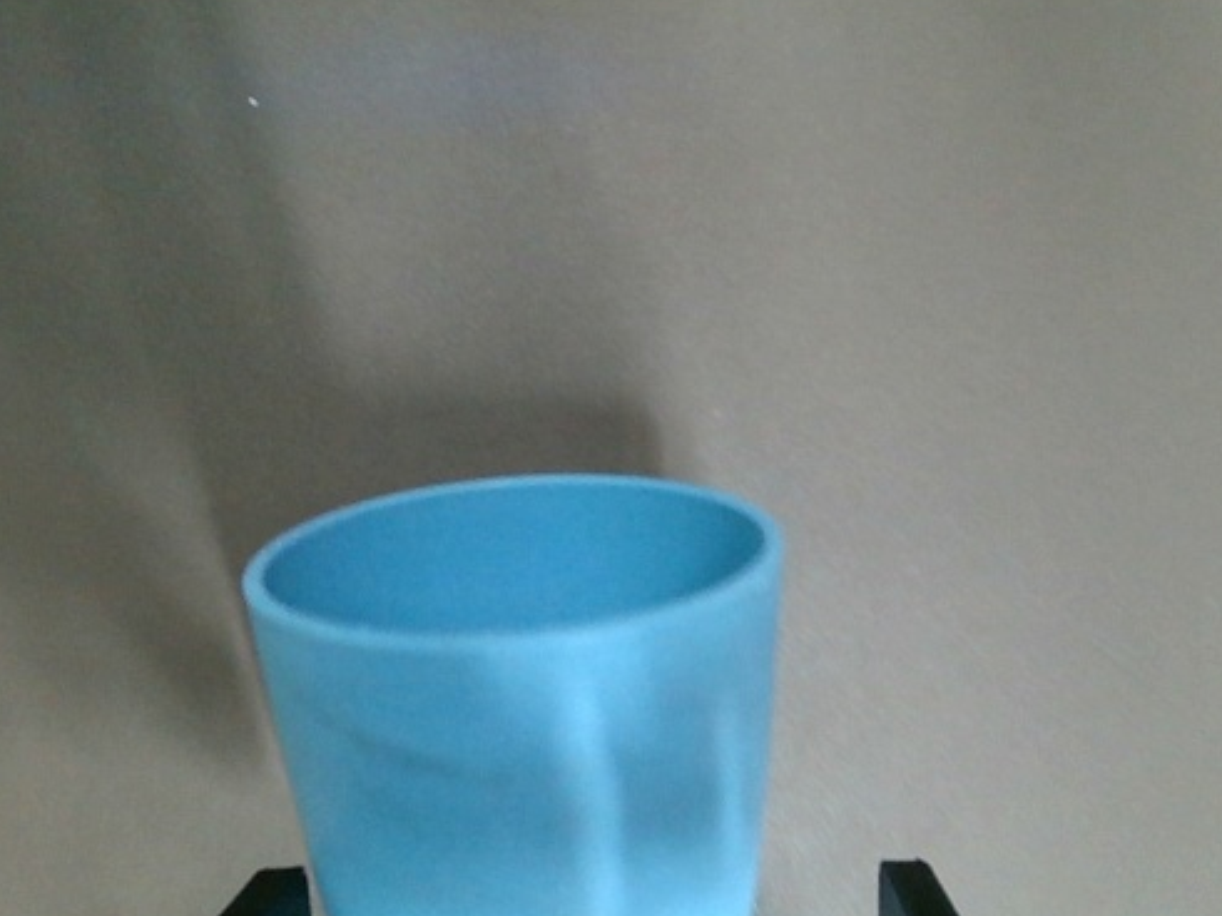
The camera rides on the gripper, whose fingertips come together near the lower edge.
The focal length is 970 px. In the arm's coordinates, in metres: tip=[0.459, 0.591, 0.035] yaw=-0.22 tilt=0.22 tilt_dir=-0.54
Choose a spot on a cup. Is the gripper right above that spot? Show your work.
Cup: pixel (518, 750)
Spot straight below the gripper: (597, 879)
Gap right in the picture ≈ -0.015 m
Gap up in the picture ≈ 0.041 m
Picture right, in the arm's axes = (cos(yaw), sin(yaw)) = (cos(-0.22), sin(-0.22)) = (0.976, -0.218)
Picture up, in the arm's axes = (-sin(yaw), cos(yaw)) = (0.218, 0.976)
Move = gap right × picture right + gap up × picture up = -0.015 × (0.976, -0.218) + 0.041 × (0.218, 0.976) = (-0.006, 0.043) m
New position = tip + move = (0.459, 0.591) + (-0.006, 0.043) = (0.453, 0.634) m
Length of the move = √((-0.006)² + 0.043²) = 0.043 m
Lined up (within 0.02 m)? 0.043 ≥ 0.02, so no
